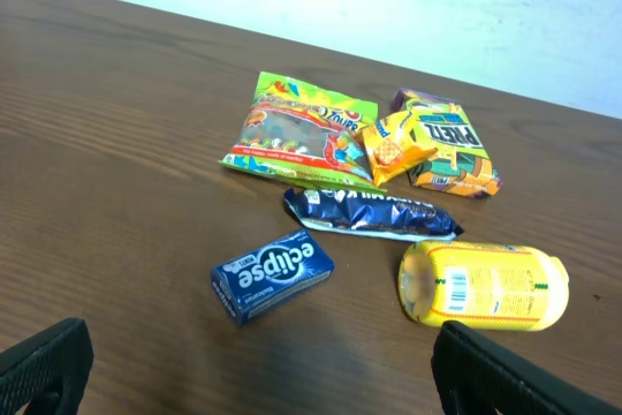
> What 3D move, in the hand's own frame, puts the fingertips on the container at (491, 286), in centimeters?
14.3 centimeters to the right, 7.1 centimeters down and 11.3 centimeters forward
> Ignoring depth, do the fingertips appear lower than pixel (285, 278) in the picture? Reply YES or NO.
YES
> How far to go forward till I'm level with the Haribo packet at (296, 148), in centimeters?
25.7 centimeters
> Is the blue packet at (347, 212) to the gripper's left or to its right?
right
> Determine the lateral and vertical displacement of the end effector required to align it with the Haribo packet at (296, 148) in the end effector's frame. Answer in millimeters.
33 millimeters to the right and 28 millimeters down
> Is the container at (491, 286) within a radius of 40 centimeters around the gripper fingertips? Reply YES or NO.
YES
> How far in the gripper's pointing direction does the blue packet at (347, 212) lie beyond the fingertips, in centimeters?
19.6 centimeters
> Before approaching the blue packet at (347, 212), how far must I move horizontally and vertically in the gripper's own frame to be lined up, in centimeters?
7.0 centimeters to the right and 6.2 centimeters down
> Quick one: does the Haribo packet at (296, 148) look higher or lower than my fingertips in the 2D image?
higher
